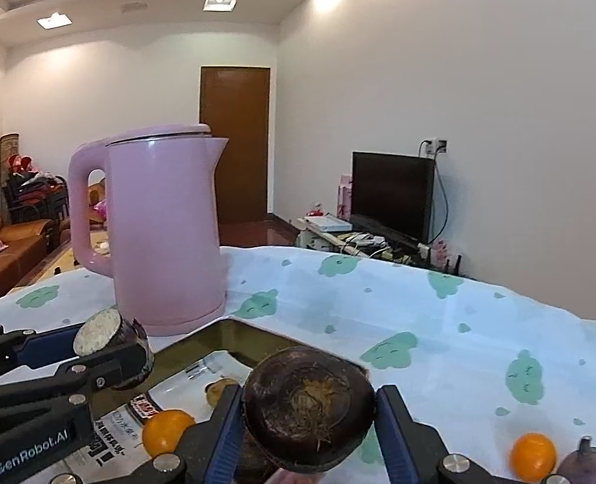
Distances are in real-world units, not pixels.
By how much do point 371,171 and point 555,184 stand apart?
1171 mm

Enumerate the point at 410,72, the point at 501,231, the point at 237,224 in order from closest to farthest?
the point at 501,231 < the point at 410,72 < the point at 237,224

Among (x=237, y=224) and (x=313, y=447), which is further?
(x=237, y=224)

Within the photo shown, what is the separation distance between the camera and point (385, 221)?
2.04m

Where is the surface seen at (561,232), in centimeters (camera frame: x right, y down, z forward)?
(100.7, -8.2, 110.7)

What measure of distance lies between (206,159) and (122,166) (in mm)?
91

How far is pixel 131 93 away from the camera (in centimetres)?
371.8

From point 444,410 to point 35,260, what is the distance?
122.70 inches

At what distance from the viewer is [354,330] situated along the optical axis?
38.2 cm

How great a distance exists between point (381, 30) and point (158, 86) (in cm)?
281.9

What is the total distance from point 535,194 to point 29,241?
349.7 centimetres

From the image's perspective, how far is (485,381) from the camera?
0.29m

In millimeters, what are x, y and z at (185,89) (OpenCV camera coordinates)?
(-1356, -1906, 3948)

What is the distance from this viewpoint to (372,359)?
0.34 m

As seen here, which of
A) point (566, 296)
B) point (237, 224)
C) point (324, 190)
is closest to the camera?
point (566, 296)

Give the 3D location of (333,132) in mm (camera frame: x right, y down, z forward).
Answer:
(285, -926, 2897)

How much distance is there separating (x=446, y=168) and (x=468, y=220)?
1.020 feet

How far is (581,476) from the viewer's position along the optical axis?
0.13 meters

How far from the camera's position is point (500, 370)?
0.980 ft

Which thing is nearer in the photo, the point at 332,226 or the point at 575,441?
the point at 575,441

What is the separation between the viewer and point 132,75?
3671 millimetres

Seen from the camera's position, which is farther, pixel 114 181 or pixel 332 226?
pixel 332 226

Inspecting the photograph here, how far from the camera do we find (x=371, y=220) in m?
2.18
